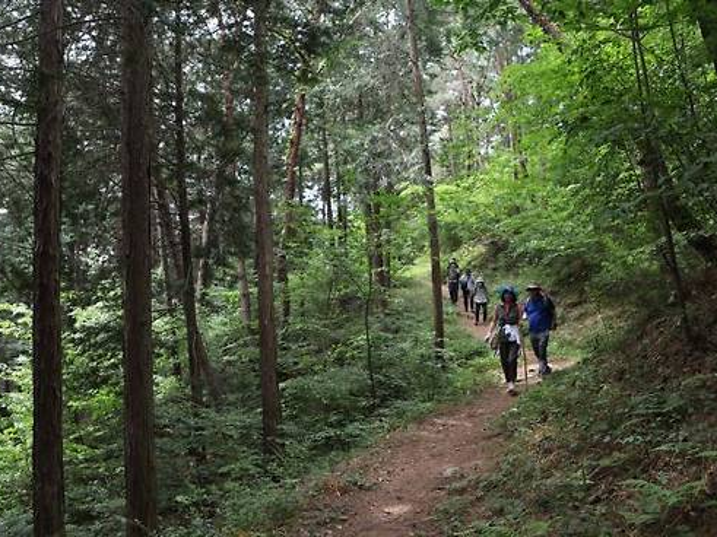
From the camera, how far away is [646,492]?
479 centimetres

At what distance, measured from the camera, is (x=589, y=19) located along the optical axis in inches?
256

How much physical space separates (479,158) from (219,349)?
1871 cm

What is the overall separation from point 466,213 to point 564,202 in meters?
5.18

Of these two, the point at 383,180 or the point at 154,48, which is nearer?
the point at 154,48

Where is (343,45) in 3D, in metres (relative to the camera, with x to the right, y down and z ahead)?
(-0.30, -4.62, 13.76)

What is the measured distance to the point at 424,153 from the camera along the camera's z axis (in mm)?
16256

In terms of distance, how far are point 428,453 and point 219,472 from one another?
3.32 metres

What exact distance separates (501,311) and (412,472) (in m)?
3.34

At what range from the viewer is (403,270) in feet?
52.9

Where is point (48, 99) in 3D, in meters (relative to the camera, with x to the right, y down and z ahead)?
(-3.35, -1.83, 7.12)

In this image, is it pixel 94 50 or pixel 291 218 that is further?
pixel 291 218

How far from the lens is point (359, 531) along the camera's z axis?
7.29m

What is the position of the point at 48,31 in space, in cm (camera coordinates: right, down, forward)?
(-322, -247, 685)

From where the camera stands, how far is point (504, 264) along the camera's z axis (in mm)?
28607

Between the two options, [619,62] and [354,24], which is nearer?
[619,62]

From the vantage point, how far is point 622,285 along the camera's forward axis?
9337mm

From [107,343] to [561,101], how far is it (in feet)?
30.3

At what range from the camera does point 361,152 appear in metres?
22.2

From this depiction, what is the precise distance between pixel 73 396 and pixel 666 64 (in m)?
12.4

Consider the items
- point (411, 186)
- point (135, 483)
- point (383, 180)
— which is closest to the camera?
point (135, 483)

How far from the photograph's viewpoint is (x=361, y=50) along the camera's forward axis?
21600 millimetres

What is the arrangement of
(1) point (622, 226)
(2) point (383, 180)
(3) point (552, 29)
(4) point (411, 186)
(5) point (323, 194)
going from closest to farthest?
1. (1) point (622, 226)
2. (3) point (552, 29)
3. (4) point (411, 186)
4. (2) point (383, 180)
5. (5) point (323, 194)
